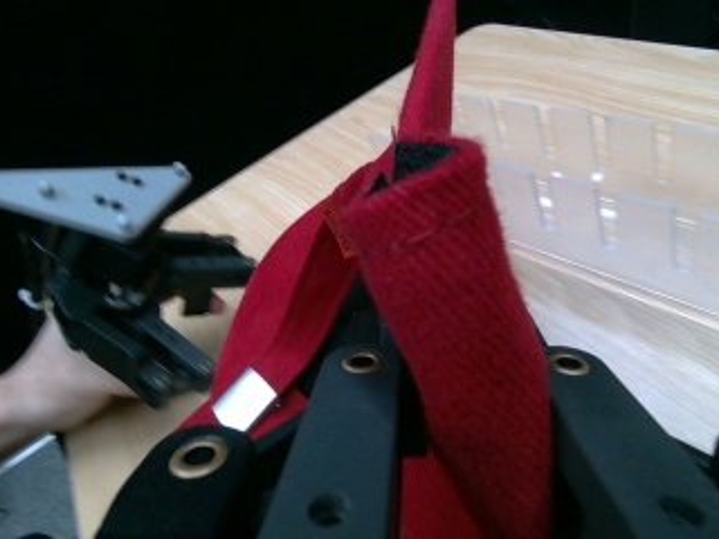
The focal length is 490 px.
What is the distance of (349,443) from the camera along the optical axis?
6.1 centimetres

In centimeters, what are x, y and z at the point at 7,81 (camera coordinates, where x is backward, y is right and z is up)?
(-80.1, -54.5, 29.3)

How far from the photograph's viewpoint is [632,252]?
25.7 cm

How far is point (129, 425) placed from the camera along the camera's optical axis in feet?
1.101

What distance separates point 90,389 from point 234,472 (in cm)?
27.7

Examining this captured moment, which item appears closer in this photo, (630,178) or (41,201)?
(41,201)

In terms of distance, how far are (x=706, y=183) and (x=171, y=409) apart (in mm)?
350

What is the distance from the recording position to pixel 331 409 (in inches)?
2.69

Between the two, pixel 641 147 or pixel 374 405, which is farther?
pixel 641 147

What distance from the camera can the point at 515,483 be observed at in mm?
67

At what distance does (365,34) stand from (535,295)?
98.1 centimetres

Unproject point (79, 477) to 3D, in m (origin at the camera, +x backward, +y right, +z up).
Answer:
(-0.319, -0.175, -0.131)

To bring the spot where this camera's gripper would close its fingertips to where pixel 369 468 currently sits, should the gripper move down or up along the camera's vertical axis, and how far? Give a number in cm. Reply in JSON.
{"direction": "down", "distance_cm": 1.7}

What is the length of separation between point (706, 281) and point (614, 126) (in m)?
0.103

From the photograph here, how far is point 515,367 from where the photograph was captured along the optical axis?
6.3 centimetres

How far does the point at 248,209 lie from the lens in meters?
0.479

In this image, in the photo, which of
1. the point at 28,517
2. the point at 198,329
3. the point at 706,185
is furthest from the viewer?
the point at 28,517

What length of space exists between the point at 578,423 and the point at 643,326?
0.228 metres

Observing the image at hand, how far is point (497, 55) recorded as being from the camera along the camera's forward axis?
0.539m

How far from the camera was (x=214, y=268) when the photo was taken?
0.283 metres

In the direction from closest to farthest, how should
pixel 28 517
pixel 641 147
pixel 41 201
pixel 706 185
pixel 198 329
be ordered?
pixel 41 201, pixel 706 185, pixel 641 147, pixel 198 329, pixel 28 517

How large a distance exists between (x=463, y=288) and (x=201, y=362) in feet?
0.667

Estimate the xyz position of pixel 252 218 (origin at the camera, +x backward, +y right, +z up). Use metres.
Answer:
(-0.466, -0.098, 0.047)

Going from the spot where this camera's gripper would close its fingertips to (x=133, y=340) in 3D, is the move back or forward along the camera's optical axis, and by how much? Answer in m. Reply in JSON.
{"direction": "forward", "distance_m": 0.129}

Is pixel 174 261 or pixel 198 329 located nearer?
pixel 174 261

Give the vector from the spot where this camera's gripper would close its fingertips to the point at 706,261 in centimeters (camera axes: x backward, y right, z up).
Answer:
(-11.1, 15.0, 1.0)

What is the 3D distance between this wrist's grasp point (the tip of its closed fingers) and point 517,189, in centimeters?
20.5
